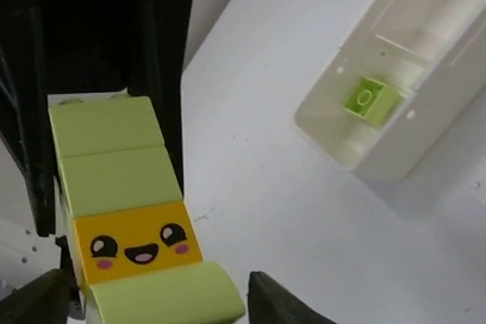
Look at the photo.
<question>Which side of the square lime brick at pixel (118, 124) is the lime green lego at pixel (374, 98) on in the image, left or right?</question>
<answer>right</answer>
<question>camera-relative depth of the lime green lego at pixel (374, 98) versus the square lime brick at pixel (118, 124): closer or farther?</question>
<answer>farther</answer>
